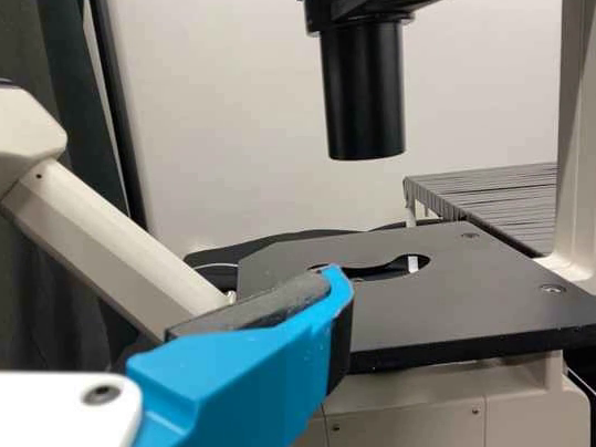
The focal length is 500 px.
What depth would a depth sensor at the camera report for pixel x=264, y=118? Around 110.1 cm
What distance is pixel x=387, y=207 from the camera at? Around 115.1 cm
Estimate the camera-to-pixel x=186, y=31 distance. Around 105.5 cm
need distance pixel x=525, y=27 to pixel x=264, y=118 Around 57.4 cm
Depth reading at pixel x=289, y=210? Around 115.6 cm
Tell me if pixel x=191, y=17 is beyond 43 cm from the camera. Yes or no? Yes
